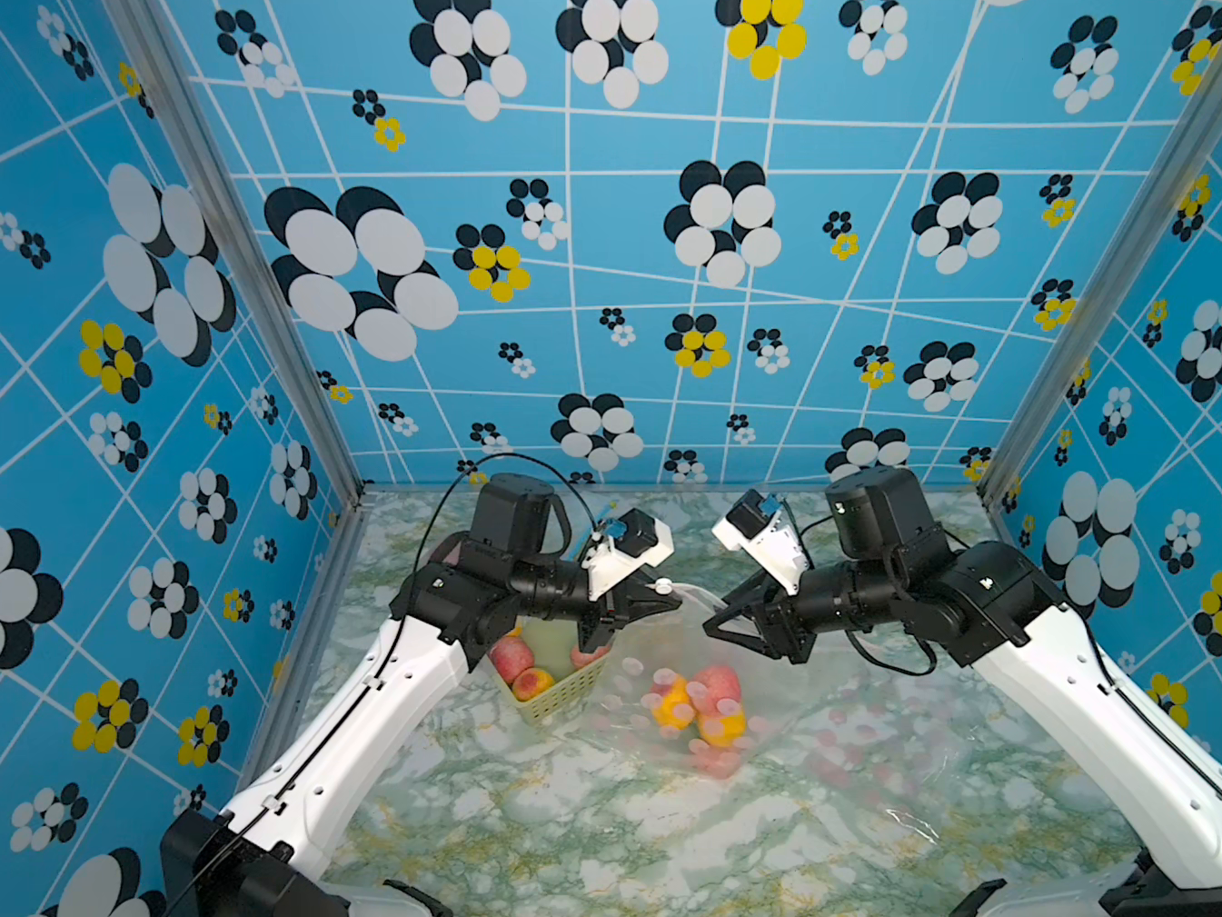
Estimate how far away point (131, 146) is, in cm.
73.5
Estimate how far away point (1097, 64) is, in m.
0.762
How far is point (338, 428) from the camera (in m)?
1.164
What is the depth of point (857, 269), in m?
0.957
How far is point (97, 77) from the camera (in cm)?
68.4
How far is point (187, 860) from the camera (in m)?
0.398
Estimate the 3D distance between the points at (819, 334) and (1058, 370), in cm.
37.1
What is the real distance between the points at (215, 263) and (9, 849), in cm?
70.0
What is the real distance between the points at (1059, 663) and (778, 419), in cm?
78.0
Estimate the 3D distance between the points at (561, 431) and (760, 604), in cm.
69.4
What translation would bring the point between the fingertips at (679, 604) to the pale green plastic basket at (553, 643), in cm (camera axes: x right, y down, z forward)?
-16.4, 8.6, 32.4
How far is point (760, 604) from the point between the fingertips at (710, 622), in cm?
9.1
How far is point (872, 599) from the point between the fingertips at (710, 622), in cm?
16.9
